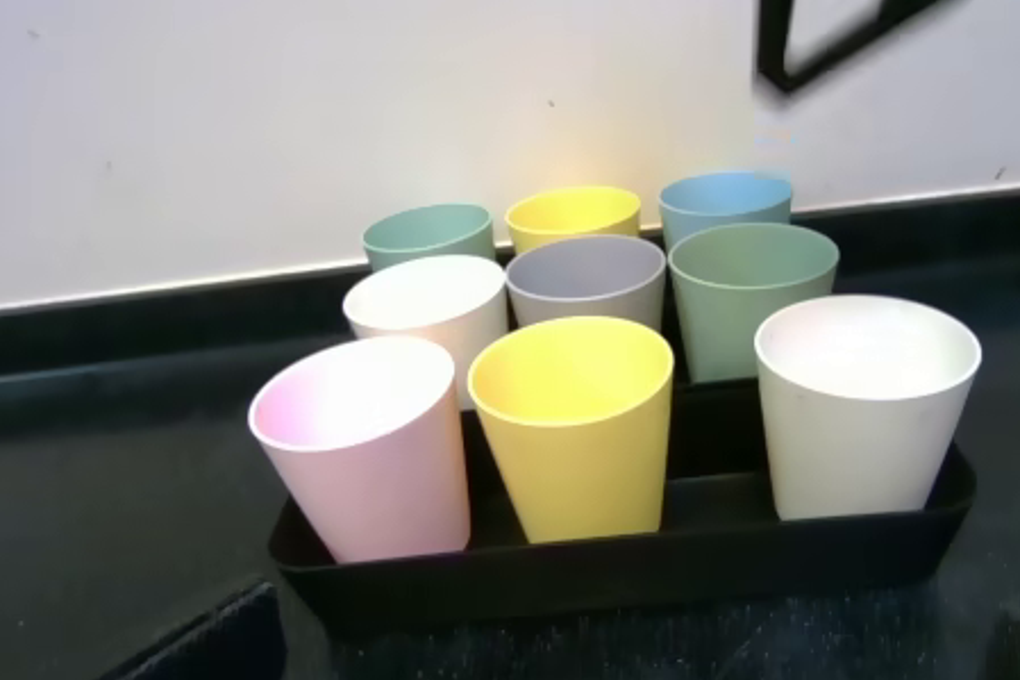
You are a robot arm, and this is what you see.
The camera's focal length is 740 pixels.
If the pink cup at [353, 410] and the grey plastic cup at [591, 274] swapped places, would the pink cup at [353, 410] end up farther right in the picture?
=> yes
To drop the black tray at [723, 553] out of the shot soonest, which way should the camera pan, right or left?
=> left
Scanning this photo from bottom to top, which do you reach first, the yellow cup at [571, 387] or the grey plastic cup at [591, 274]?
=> the yellow cup
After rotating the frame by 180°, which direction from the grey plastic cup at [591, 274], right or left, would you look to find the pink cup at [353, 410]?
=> right
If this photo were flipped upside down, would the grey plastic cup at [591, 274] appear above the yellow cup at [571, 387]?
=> no
